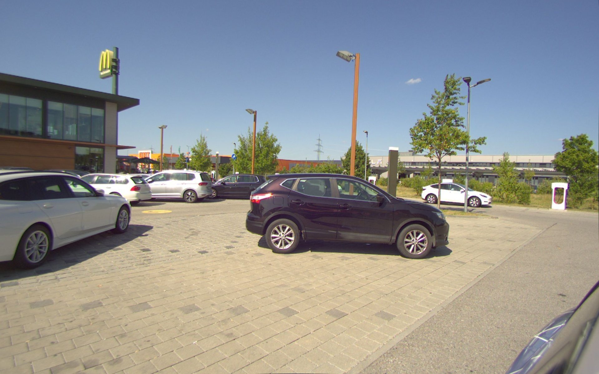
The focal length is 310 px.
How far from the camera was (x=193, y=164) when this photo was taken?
30.0m

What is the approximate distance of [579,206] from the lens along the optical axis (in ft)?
70.6

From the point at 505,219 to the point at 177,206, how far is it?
1405cm

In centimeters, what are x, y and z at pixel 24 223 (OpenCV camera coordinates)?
(-393, 57, 449)

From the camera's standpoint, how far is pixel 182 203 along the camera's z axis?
50.4 feet

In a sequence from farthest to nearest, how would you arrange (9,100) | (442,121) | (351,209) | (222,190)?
1. (9,100)
2. (222,190)
3. (442,121)
4. (351,209)

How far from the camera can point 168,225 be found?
346 inches

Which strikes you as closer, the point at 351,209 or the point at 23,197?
the point at 23,197

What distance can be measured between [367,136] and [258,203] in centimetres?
2603

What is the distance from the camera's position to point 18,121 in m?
31.6

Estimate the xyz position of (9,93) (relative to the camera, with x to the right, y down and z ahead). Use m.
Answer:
(-26.69, -8.10, 28.92)

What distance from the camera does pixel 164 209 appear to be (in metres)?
12.6

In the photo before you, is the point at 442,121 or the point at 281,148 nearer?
the point at 442,121

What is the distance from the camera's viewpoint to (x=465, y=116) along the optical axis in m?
14.4

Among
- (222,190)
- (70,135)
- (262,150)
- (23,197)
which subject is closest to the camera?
(23,197)

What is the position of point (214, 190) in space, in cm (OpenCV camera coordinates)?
(-492, 42, 1876)

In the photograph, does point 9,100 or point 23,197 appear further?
point 9,100

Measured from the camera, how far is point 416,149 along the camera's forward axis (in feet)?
50.4

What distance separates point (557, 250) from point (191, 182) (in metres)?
14.7

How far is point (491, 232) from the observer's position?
960 cm

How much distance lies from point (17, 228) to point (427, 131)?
48.3ft

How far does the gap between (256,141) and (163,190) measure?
846 centimetres

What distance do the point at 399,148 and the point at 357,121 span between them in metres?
5.65
